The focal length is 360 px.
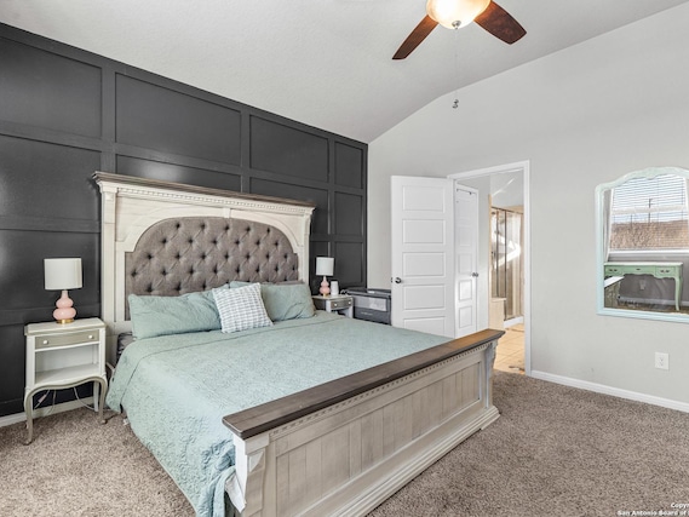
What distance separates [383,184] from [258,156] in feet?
5.67

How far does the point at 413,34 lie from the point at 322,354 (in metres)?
1.97

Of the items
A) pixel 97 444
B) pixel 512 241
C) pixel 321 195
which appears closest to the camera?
pixel 97 444

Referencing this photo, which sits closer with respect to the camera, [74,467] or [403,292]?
[74,467]

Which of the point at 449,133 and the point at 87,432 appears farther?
the point at 449,133

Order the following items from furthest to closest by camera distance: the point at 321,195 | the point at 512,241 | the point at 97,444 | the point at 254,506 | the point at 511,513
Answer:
the point at 512,241 → the point at 321,195 → the point at 97,444 → the point at 511,513 → the point at 254,506

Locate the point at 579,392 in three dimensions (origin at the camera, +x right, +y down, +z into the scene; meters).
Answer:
(2.00, 1.14, 3.16)

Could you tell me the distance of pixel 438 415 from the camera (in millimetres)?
2118

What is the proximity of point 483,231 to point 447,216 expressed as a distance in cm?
125

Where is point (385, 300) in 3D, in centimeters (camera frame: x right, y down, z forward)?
(46, 48, 414)

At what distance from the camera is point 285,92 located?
11.6ft

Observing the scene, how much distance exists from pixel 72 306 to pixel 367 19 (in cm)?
306

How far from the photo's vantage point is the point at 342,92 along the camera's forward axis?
374 cm

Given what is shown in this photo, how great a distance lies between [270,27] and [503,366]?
12.6 feet

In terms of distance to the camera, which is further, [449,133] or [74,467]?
[449,133]

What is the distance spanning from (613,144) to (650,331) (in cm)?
155

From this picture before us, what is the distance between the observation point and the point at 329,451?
152 centimetres

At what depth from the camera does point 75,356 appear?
8.51 ft

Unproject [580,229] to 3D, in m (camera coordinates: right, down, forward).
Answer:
(2.09, -0.26, 3.30)

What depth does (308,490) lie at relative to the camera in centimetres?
145

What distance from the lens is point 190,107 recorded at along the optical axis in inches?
126

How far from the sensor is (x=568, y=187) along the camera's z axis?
11.0ft

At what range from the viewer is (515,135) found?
12.0 ft
